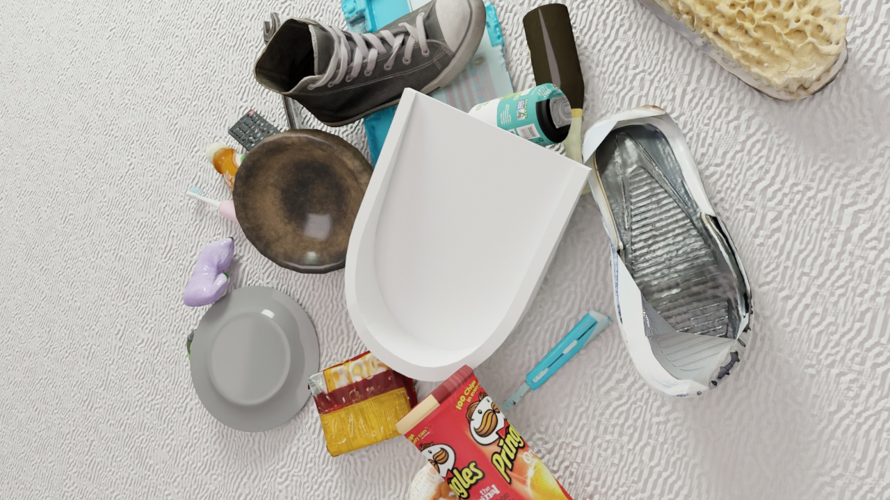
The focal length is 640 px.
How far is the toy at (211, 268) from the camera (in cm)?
82.6
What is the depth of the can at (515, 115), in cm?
60.7
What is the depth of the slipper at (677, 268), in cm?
55.7
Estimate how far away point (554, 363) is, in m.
0.61
